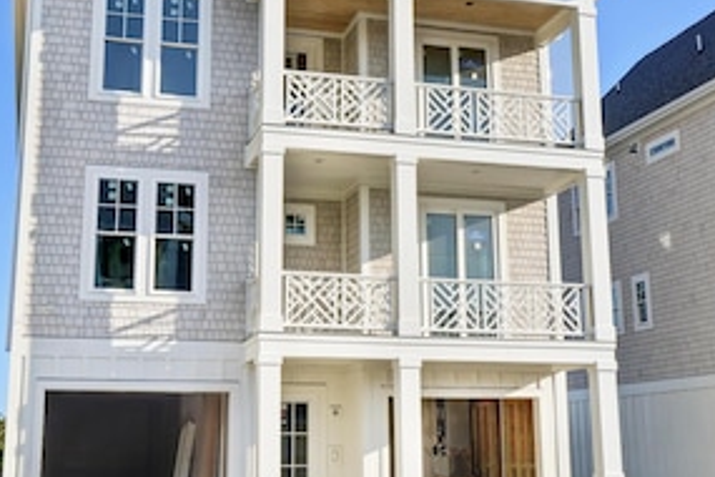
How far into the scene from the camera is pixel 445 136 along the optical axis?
48.9ft

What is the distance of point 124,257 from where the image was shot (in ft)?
46.3

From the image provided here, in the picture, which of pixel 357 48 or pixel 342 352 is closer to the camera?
pixel 342 352

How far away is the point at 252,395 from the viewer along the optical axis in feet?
46.4

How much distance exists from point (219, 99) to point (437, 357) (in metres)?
5.22

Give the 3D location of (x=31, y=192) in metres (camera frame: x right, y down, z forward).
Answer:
(-4.76, -0.68, 13.85)

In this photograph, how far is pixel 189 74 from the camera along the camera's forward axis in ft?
49.1

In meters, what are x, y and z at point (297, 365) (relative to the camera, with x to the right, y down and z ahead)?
(-0.95, 1.98, 15.08)

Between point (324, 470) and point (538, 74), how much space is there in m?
7.72

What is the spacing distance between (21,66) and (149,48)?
4724 millimetres

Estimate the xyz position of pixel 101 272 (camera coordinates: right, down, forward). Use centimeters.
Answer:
(-375, 49, 1397)

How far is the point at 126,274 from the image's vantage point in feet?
46.2

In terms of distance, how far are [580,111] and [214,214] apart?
6119mm

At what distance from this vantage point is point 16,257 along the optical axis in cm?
1360

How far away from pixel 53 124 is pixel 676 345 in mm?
13562

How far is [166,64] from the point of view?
14.9 m

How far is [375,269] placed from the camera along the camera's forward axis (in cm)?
1535

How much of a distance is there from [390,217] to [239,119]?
2.93 m

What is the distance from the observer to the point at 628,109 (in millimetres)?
23982
